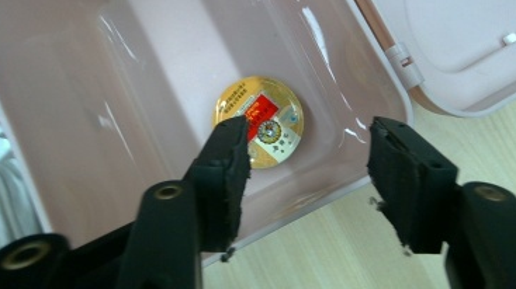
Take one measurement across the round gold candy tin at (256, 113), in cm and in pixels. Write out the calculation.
Real size ≈ 6.6 cm
Endpoints: (231, 86), (292, 151)
Apparent size = √((292 − 231)² + (151 − 86)²) = 89 px
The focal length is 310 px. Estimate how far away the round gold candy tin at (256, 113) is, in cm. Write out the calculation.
Distance from the camera = focal length × real size / apparent size = 310 × 6.6 / 89 = 23.0 cm
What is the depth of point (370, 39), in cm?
13.1
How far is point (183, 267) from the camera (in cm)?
4.9
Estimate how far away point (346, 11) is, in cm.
13.8
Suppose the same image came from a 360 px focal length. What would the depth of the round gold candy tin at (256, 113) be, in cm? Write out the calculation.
Distance from the camera = focal length × real size / apparent size = 360 × 6.6 / 89 = 26.7 cm
